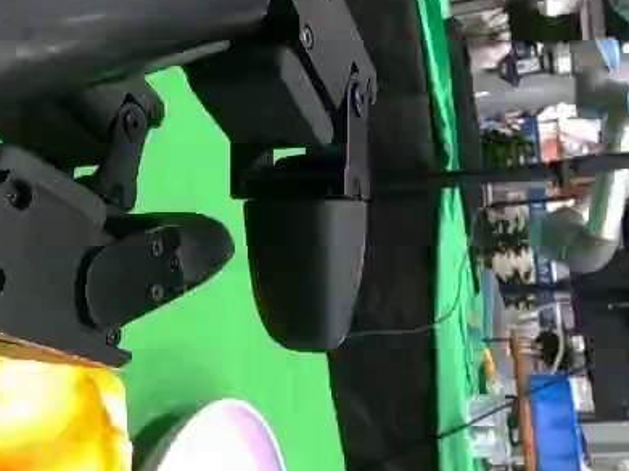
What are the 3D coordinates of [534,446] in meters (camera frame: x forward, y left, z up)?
(1.127, -0.377, -0.362)

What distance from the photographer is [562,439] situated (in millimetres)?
1121

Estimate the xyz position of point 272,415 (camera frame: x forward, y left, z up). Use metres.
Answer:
(0.469, 0.031, -0.131)

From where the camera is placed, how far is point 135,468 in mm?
296

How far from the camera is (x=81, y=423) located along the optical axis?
0.601ft

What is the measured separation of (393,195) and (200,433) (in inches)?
27.67

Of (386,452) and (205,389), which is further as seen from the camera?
(386,452)

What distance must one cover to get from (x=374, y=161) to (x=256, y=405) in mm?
612

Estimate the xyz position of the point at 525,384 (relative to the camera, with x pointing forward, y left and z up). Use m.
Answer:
(1.206, -0.387, -0.276)

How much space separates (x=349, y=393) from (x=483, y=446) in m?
0.239

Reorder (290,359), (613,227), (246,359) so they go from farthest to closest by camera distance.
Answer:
(613,227) → (290,359) → (246,359)

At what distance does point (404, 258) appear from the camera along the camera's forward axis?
1007mm

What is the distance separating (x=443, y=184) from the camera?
3.086 ft

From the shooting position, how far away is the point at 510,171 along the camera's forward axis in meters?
0.910

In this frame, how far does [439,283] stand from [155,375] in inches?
29.07

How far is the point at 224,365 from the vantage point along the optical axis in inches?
15.76

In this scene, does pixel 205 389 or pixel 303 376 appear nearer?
pixel 205 389

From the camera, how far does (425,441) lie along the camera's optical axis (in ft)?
3.471

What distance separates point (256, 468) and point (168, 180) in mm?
183

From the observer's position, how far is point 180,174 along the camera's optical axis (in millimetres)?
366

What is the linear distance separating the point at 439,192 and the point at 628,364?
1870 millimetres

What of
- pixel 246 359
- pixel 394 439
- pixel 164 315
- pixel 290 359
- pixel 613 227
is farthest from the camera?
pixel 613 227

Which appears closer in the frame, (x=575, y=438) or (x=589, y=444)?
(x=575, y=438)
